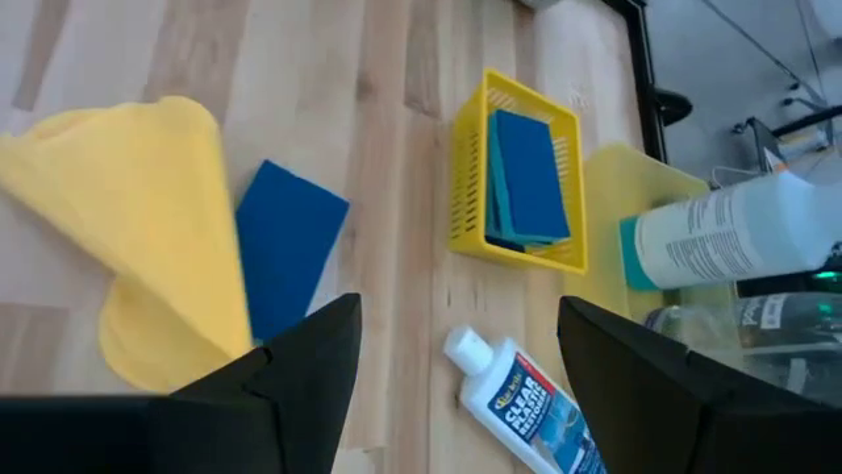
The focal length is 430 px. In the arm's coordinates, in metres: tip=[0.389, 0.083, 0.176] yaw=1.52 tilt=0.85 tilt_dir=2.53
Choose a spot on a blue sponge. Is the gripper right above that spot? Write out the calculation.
Blue sponge: at (291, 212)
Where the gripper would land: (278, 353)
Gap right in the image ≈ -0.004 m
Gap up in the image ≈ 0.086 m
Image right, in the arm's axes = (cos(yaw), sin(yaw)) = (cos(1.52), sin(1.52)) = (0.051, 0.999)
Image up, in the arm's axes = (-sin(yaw), cos(yaw)) = (-0.999, 0.051)
Move = gap right × image right + gap up × image up = -0.004 × (0.051, 0.999) + 0.086 × (-0.999, 0.051) = (-0.086, 0.000) m
Target = tip + move = (0.389, 0.083) + (-0.086, 0.000) = (0.303, 0.083) m
Length of the move = √((-0.086)² + 0.000²) = 0.086 m
Lined up (within 0.02 m)? 0.086 ≥ 0.02, so no
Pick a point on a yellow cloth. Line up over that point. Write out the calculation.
Yellow cloth: at (115, 170)
Where the gripper would land: (278, 353)
Gap right in the image ≈ -0.098 m
Gap up in the image ≈ 0.085 m
Image right, in the arm's axes = (cos(yaw), sin(yaw)) = (cos(1.52), sin(1.52)) = (0.051, 0.999)
Image up, in the arm's axes = (-sin(yaw), cos(yaw)) = (-0.999, 0.051)
Move = gap right × image right + gap up × image up = -0.098 × (0.051, 0.999) + 0.085 × (-0.999, 0.051) = (-0.090, -0.094) m
Target = tip + move = (0.389, 0.083) + (-0.090, -0.094) = (0.299, -0.011) m
Length of the move = √((-0.090)² + (-0.094)²) = 0.130 m
Already lined up (within 0.02 m)? 0.130 ≥ 0.02, so no
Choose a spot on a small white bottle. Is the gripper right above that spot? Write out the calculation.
Small white bottle: at (519, 403)
Where the gripper would land: (278, 353)
Gap right in the image ≈ 0.166 m
Gap up in the image ≈ -0.031 m
Image right, in the arm's axes = (cos(yaw), sin(yaw)) = (cos(1.52), sin(1.52)) = (0.051, 0.999)
Image up, in the arm's axes = (-sin(yaw), cos(yaw)) = (-0.999, 0.051)
Move = gap right × image right + gap up × image up = 0.166 × (0.051, 0.999) + (-0.031) × (-0.999, 0.051) = (0.039, 0.164) m
Target = tip + move = (0.389, 0.083) + (0.039, 0.164) = (0.428, 0.247) m
Length of the move = √(0.039² + 0.164²) = 0.169 m
Lined up (within 0.02 m)? 0.169 ≥ 0.02, so no
